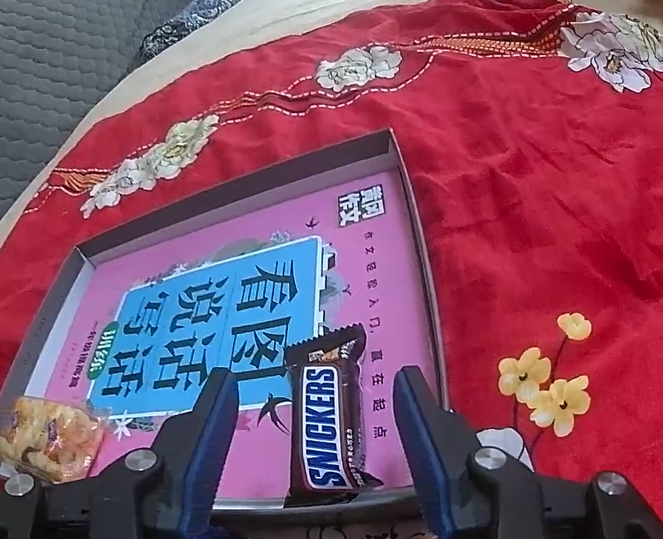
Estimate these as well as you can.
Question: Need the closer of the point at (30,446) and the point at (368,150) to the camera.
Answer: the point at (30,446)

Question: Work out how far the point at (298,346) is from the camera's viewpoint.
Answer: approx. 20.3 centimetres

Question: How far does the point at (368,150) sit from the point at (298,346)?
Answer: approx. 15.0 centimetres

Question: Less than 12 centimetres from the camera: is that where the point at (430,349) is? (yes/no)
Answer: no

